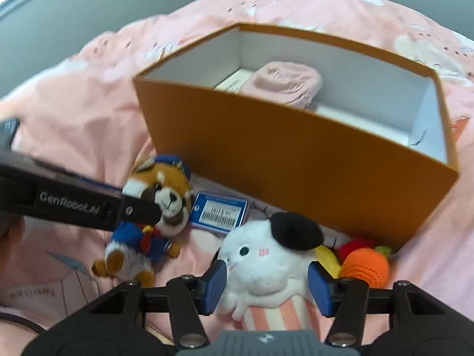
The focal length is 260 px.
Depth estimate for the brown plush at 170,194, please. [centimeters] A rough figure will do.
20 centimeters
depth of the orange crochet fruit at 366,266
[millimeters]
198 millimeters
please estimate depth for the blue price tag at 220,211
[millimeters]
250 millimeters
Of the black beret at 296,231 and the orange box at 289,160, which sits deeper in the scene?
the orange box
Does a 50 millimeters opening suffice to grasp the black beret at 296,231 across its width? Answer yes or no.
yes
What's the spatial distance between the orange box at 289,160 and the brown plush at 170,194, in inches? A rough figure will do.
4 inches
